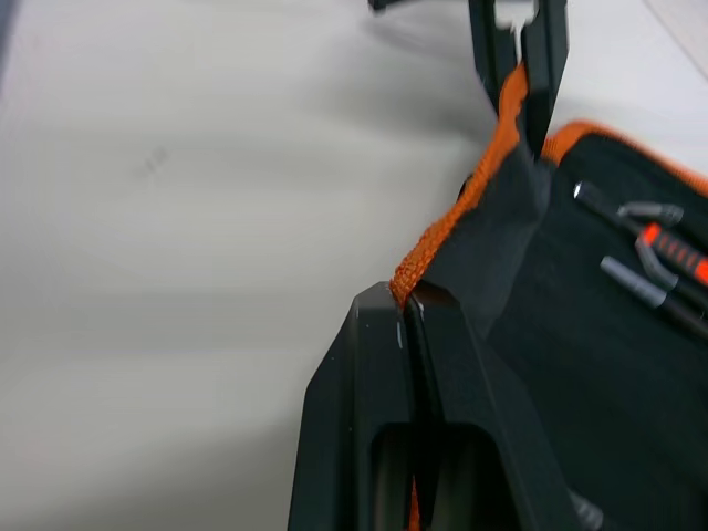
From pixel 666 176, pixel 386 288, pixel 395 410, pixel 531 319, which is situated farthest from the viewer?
pixel 666 176

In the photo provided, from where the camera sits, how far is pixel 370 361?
0.209 feet

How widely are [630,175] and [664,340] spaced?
3.13 inches

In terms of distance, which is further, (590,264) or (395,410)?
(590,264)

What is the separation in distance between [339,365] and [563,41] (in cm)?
15.7

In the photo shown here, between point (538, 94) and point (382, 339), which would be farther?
point (538, 94)

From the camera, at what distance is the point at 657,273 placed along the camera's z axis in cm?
17.4

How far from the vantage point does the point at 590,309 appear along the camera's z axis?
16.2cm

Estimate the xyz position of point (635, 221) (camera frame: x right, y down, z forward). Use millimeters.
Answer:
(123, -18, 188)

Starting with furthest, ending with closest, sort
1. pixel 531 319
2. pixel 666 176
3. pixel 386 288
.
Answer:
pixel 666 176
pixel 531 319
pixel 386 288

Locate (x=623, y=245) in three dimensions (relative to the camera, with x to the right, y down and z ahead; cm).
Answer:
(11.3, -0.8, 18.1)

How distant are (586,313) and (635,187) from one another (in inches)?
3.11

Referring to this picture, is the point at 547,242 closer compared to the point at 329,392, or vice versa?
the point at 329,392

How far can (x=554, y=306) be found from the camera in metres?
0.157

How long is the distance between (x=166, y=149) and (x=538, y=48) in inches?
5.48

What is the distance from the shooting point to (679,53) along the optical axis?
0.264 m

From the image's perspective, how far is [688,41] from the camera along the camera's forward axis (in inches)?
10.79

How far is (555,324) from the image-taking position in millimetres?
154

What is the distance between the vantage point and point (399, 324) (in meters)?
0.071

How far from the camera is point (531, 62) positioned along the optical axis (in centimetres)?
16.1

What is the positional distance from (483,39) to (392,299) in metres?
0.132

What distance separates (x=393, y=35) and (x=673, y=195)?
0.150 metres

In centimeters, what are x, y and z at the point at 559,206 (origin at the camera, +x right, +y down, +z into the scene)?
(8.6, -2.4, 18.0)
